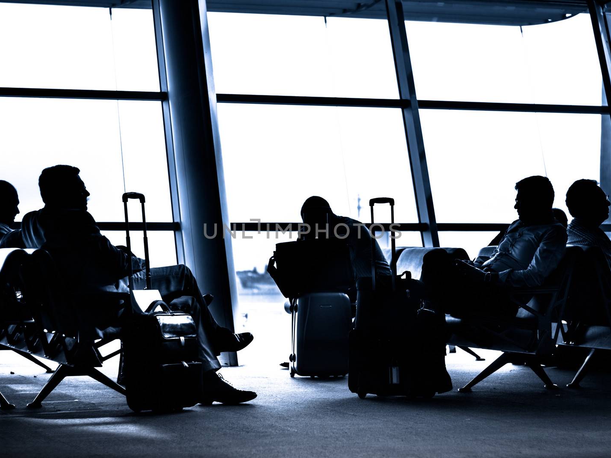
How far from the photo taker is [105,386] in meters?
4.60

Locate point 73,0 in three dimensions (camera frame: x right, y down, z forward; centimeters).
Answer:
(-211, -208, 701)

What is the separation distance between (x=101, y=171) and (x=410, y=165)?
2.96 metres

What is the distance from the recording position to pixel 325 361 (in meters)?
4.83

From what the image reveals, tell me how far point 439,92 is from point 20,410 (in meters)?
5.56

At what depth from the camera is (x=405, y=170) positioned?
759cm

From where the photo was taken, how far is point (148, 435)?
2.74 meters

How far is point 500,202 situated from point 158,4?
12.6 feet

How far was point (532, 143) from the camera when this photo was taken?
809 cm

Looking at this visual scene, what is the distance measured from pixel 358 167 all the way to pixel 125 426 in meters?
4.86

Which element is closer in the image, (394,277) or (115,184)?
(394,277)

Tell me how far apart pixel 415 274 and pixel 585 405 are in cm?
176

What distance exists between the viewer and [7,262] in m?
3.30

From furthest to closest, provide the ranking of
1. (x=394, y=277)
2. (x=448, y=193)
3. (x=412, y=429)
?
(x=448, y=193) → (x=394, y=277) → (x=412, y=429)

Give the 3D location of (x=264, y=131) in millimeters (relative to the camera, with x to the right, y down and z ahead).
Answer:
(-382, -913, 7221)

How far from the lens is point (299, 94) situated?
739 cm

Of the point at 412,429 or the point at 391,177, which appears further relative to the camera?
the point at 391,177

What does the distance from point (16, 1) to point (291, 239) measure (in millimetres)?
3254

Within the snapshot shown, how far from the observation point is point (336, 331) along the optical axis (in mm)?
4818

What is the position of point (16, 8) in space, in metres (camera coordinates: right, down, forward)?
(-2.58, -1.97, 6.87)

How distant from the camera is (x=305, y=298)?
485 centimetres

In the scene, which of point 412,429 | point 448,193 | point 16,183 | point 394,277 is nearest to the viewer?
point 412,429

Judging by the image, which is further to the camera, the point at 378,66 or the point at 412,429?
the point at 378,66
